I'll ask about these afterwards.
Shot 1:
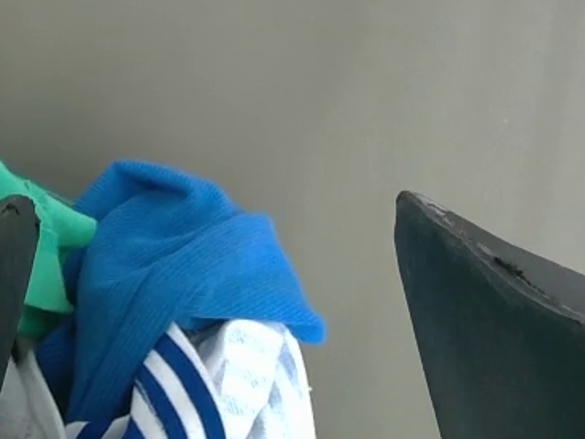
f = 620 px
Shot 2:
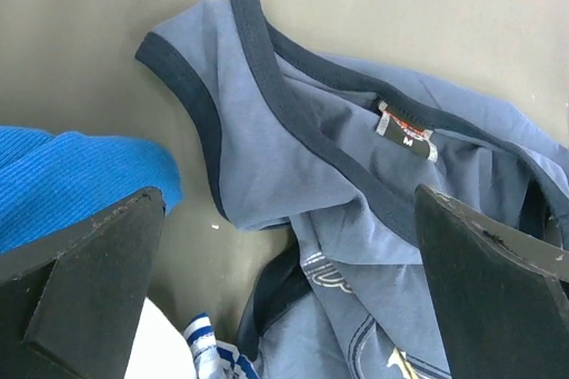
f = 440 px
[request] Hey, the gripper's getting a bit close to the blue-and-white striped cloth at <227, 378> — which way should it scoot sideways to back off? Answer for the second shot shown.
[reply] Right.
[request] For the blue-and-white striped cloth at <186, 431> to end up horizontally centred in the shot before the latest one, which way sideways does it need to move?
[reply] Right.
